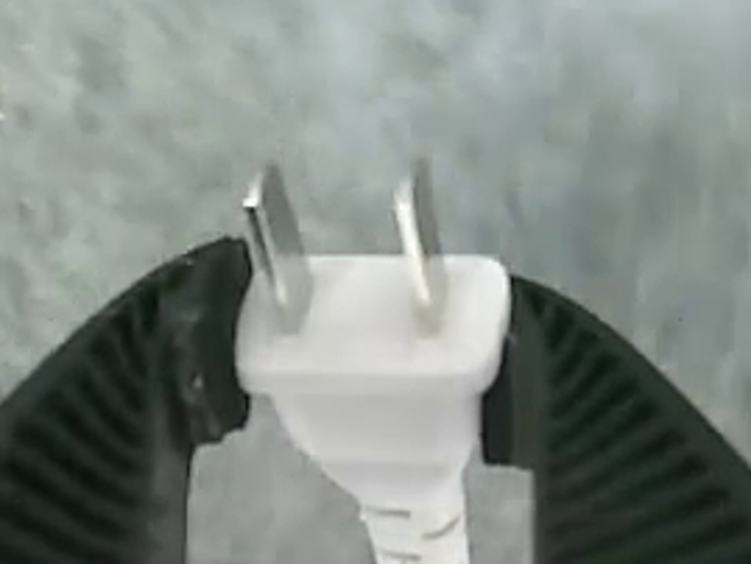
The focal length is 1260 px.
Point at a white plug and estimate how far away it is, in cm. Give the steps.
Location: (375, 350)
Endpoints: (242, 374), (487, 385)
Span in the image = √((487 − 242)² + (385 − 374)²) = 245 px
Physical span ≈ 2.3 cm
Distance = focal length × physical span / span in the image = 1260 × 2.3 / 245 = 11.8 cm
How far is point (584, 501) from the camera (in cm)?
9.7
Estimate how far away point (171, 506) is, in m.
0.100
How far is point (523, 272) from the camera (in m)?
0.166
